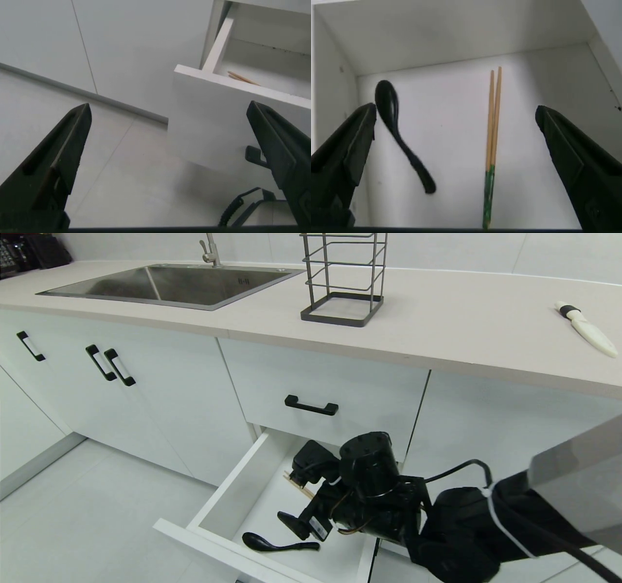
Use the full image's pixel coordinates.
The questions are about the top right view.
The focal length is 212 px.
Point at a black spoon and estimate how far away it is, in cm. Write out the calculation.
Position in the image: (400, 140)
Edge pixels: (378, 82), (426, 192)
Apparent size = sqrt((426 - 378)^2 + (192 - 82)^2) = 120 px
Physical size ≈ 17.9 cm
Depth = focal length * physical size / apparent size = 212 * 17.9 / 120 = 31.6 cm
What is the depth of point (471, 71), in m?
0.342
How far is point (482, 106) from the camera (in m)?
0.319
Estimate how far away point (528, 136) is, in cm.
30.2
